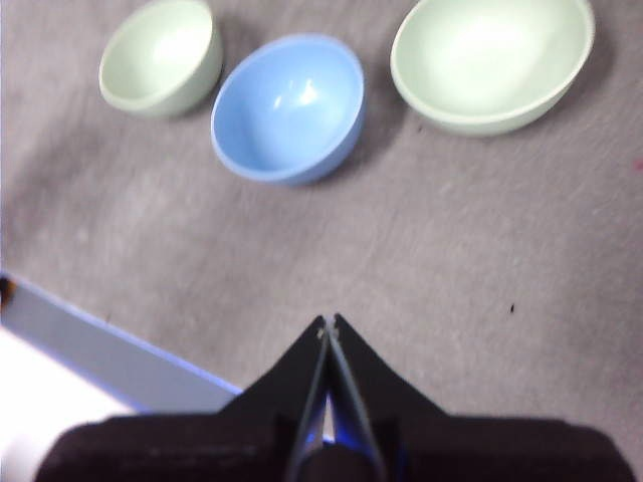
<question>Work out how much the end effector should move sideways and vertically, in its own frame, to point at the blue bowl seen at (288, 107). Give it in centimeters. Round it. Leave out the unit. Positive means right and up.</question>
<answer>-4, 3</answer>
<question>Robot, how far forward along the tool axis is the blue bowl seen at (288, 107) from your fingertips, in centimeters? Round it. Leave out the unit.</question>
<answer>32</answer>
